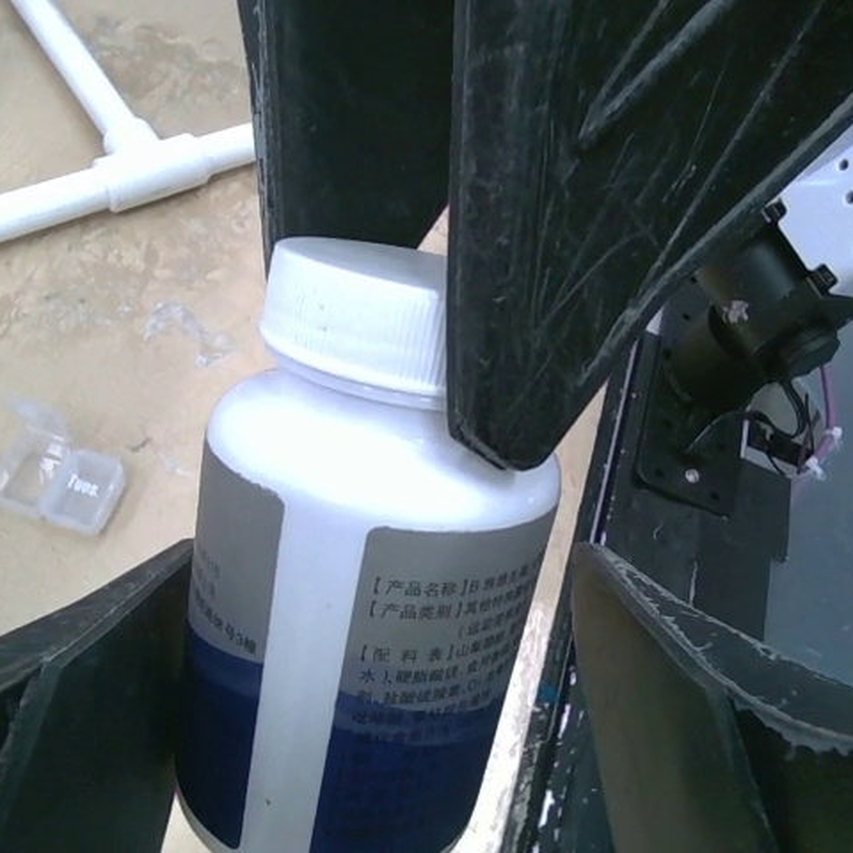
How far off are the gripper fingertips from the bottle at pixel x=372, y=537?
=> Approximately 0.061 m.
